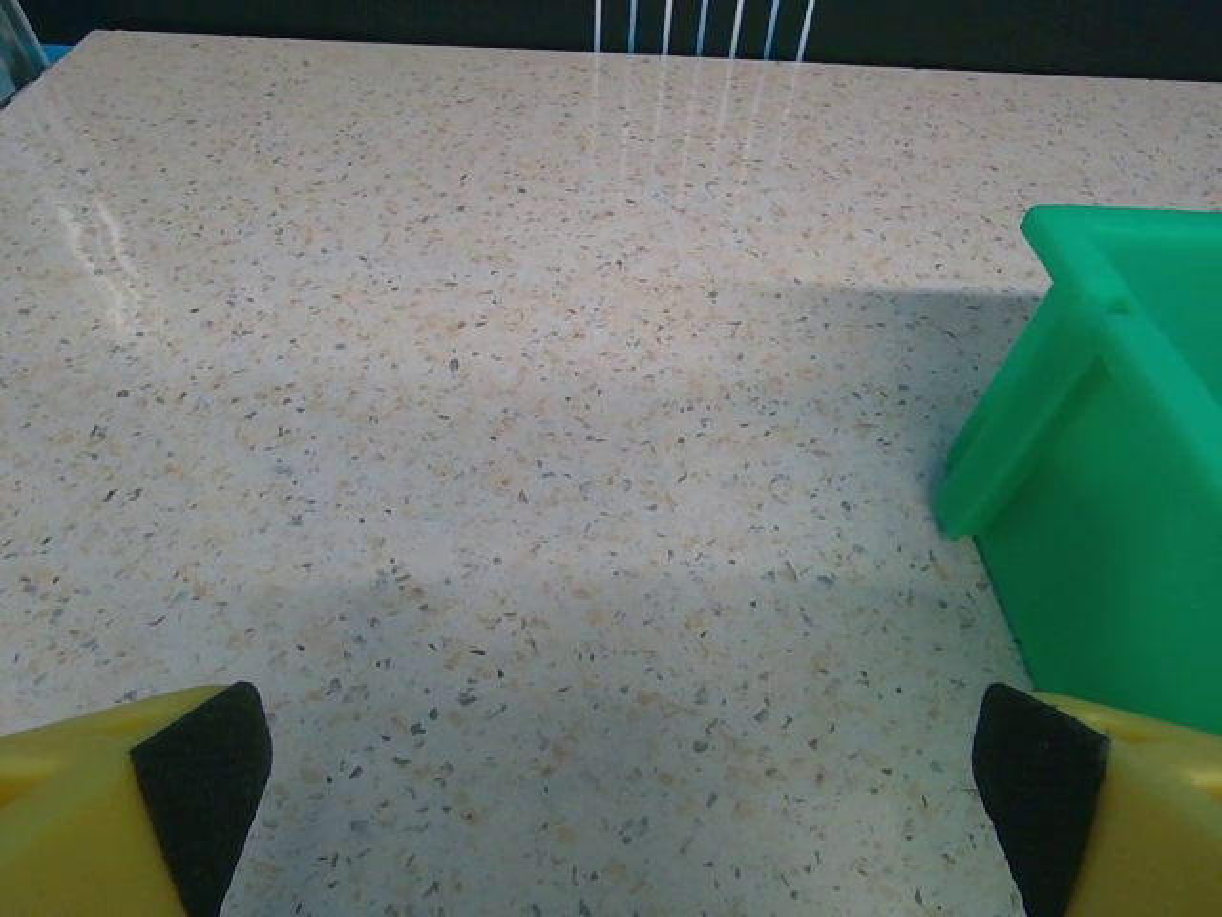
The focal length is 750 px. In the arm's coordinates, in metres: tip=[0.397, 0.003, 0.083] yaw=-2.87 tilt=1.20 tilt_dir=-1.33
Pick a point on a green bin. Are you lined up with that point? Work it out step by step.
Green bin: pixel (1127, 518)
Going straight down, the gripper lands at: (598, 870)
Gap right in the image ≈ 0.096 m
Gap up in the image ≈ 0.049 m
Image right, in the arm's axes = (cos(yaw), sin(yaw)) = (cos(-2.87), sin(-2.87)) = (-0.963, -0.268)
Image up, in the arm's axes = (-sin(yaw), cos(yaw)) = (0.268, -0.963)
Move = gap right * image right + gap up * image up = 0.096 * (-0.963, -0.268) + 0.049 * (0.268, -0.963) = (-0.079, -0.073) m
Goal = tip + move = (0.397, 0.003) + (-0.079, -0.073) = (0.318, -0.070) m
Length of the move = sqrt((-0.079)^2 + (-0.073)^2) = 0.108 m
Lined up (within 0.02 m)? 0.108 >= 0.02, so no
